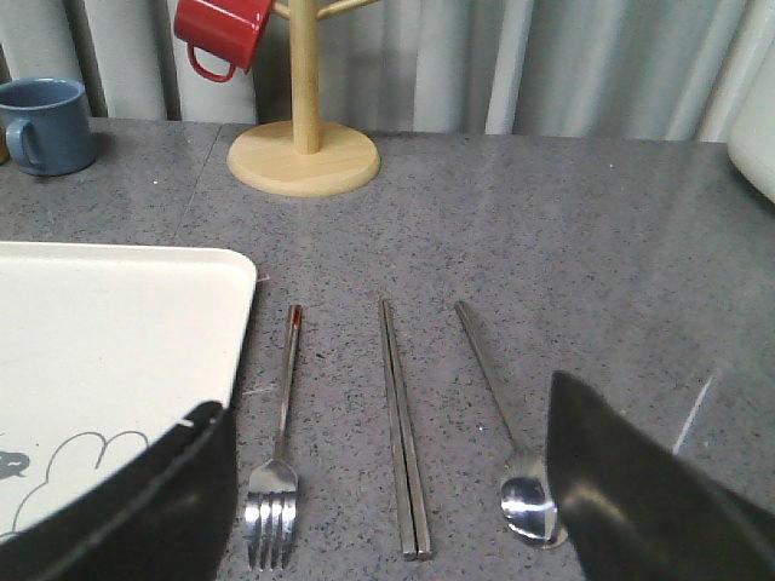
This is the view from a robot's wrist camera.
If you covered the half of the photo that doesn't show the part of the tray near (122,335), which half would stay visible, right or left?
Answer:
Left
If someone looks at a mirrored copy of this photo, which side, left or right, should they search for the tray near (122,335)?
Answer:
Right
